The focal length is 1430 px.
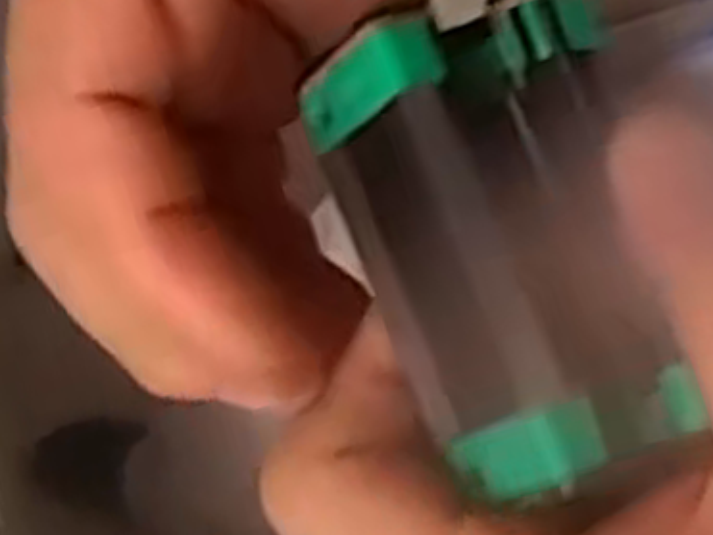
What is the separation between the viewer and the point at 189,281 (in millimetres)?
207

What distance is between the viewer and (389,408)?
0.228 m

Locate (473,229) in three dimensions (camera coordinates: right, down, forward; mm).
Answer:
(18, -6, 243)

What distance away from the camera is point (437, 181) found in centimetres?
24.4

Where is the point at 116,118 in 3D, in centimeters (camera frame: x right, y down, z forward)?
(-3.5, -2.2, 20.7)

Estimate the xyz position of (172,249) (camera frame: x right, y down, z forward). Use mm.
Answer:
(-27, -3, 208)

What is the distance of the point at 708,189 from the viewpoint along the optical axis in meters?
0.224

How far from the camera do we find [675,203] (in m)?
0.225

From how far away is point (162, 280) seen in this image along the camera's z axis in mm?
207

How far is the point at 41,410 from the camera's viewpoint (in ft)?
4.620

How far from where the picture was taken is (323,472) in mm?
224

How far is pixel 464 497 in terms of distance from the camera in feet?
0.724
